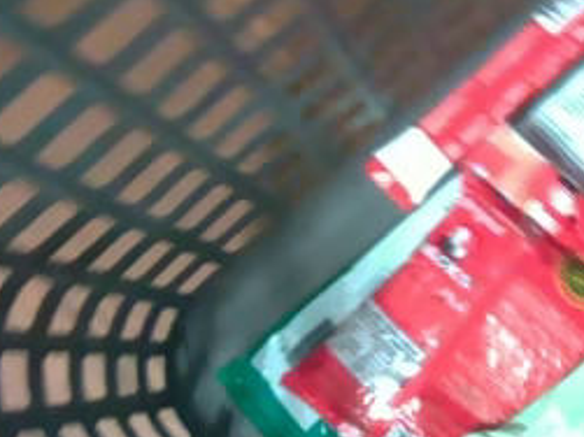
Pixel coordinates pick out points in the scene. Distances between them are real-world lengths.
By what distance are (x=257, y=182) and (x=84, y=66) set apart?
124mm

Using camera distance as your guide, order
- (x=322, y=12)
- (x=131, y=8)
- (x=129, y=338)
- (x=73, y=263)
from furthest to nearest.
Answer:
1. (x=129, y=338)
2. (x=73, y=263)
3. (x=322, y=12)
4. (x=131, y=8)

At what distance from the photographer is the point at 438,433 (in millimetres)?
332

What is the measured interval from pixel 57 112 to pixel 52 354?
0.383ft

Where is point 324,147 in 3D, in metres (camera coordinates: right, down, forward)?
(0.017, -0.034, 0.371)

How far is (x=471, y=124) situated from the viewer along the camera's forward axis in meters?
0.382

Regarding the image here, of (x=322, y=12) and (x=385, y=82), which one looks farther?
(x=385, y=82)

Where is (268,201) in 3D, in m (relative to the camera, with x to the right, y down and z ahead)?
(-0.010, -0.008, 0.380)

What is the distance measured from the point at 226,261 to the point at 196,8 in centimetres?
16.8

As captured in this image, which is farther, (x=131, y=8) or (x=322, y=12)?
(x=322, y=12)

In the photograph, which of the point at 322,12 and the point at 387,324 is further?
the point at 387,324

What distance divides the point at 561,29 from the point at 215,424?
0.881 ft

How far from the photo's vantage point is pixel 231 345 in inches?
15.88

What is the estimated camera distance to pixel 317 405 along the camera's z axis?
1.190 ft

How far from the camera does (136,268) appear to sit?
13.80 inches

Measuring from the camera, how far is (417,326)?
341 mm

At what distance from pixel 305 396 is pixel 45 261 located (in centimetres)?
13.4

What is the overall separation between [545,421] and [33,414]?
0.208 m

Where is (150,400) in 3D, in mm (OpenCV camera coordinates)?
(-66, 88, 376)

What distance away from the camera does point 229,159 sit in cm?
33.1

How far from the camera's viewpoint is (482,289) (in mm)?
336

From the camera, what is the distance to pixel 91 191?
0.292m

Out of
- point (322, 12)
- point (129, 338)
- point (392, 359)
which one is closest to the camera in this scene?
point (322, 12)
